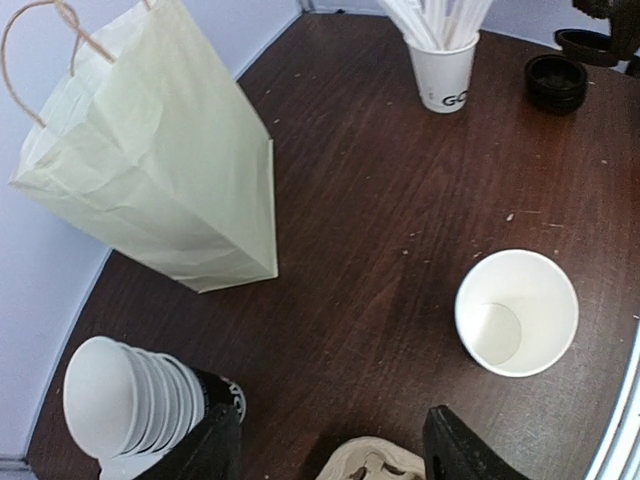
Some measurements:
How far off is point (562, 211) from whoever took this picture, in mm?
316 millimeters
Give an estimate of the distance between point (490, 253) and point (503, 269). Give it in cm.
10.1 centimeters
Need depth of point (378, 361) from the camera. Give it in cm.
31.5 centimeters
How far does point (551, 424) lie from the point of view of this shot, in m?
0.241 meters
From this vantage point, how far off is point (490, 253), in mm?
325 millimeters
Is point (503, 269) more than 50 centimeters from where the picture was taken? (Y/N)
N
